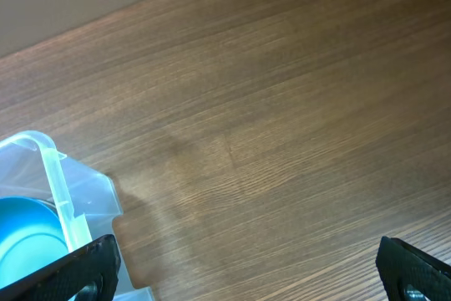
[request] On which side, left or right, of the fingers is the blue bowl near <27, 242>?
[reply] left
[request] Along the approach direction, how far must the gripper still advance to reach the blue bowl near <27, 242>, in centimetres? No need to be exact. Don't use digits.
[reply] eighteen centimetres
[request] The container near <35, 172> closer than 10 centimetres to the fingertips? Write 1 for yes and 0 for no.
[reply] 0
